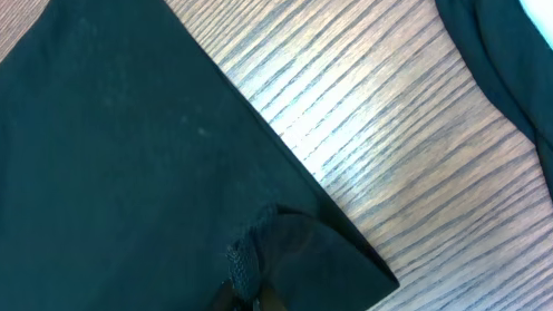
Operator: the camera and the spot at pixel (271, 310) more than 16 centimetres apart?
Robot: No
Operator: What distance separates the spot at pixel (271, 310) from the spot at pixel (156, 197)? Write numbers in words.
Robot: Eighteen centimetres
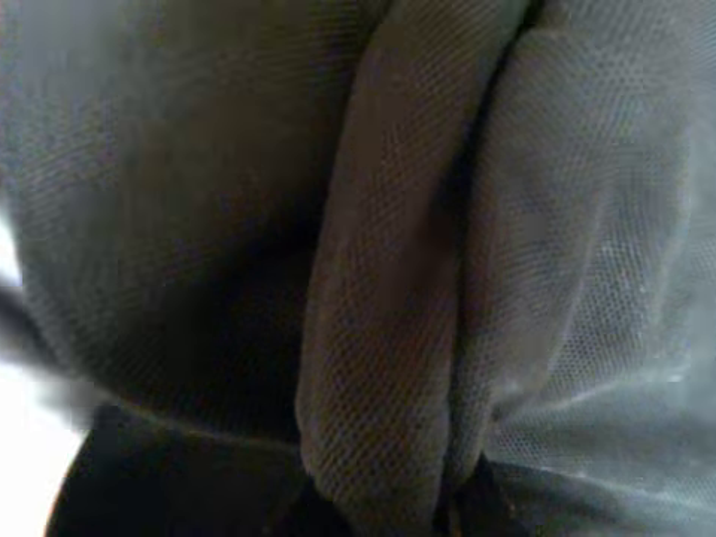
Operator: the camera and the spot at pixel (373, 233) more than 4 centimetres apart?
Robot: Yes
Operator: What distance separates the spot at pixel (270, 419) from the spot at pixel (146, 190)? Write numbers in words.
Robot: Six centimetres
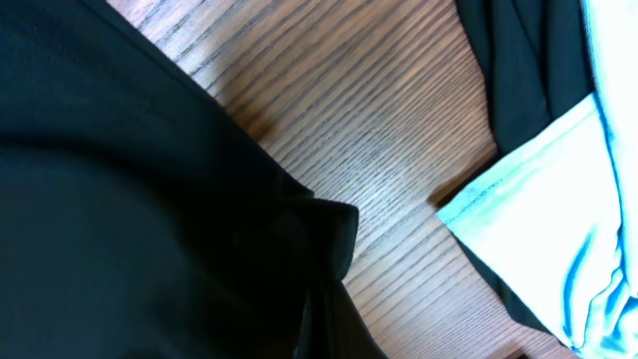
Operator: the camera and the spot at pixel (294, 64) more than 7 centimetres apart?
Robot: Yes
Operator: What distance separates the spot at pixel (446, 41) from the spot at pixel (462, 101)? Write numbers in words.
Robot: Three centimetres
